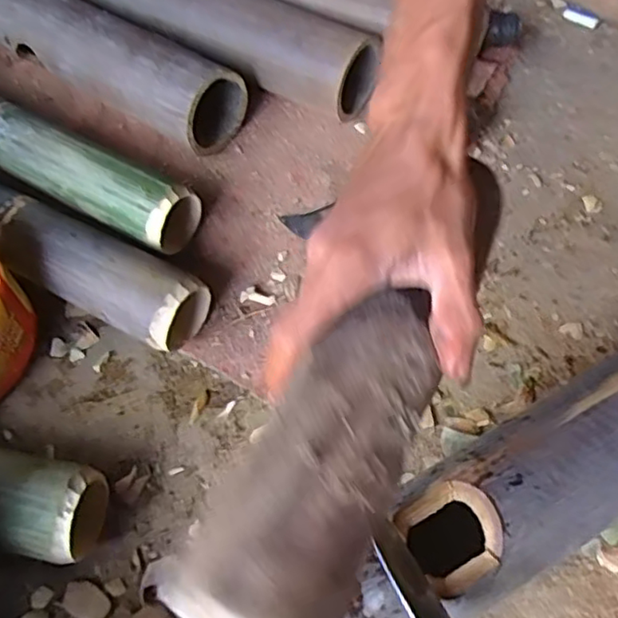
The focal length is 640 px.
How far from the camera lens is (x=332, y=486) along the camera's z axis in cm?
25.1

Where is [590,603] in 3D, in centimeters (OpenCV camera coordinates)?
(18.3, 19.0, 43.6)

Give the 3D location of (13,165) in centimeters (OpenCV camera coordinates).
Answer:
(-26.7, -13.0, 56.6)

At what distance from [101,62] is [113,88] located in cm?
2.5

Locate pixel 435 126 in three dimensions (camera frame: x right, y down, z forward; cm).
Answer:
(5.9, -8.5, 29.0)

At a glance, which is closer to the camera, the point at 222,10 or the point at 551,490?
the point at 551,490

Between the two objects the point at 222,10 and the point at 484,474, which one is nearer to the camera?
the point at 484,474

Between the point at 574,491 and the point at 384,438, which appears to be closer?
the point at 384,438

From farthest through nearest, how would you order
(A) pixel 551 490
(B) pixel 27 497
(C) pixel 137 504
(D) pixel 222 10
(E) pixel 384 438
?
(D) pixel 222 10 → (C) pixel 137 504 → (B) pixel 27 497 → (A) pixel 551 490 → (E) pixel 384 438

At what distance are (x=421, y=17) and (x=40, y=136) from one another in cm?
39.5

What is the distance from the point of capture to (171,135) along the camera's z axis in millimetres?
577

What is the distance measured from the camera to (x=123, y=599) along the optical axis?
17.69 inches

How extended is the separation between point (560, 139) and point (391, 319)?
406 mm

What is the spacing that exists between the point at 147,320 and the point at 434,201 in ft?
0.876

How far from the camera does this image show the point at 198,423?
1.646 ft

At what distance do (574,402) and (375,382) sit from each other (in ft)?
0.620

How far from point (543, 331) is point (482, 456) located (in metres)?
0.173

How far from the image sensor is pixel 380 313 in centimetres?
29.1

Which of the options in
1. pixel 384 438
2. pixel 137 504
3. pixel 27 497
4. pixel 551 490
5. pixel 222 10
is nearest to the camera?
pixel 384 438

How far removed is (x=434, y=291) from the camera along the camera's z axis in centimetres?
28.5

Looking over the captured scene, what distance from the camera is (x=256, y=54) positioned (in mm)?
569

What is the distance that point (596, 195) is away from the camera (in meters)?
0.569

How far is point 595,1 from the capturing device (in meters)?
0.641
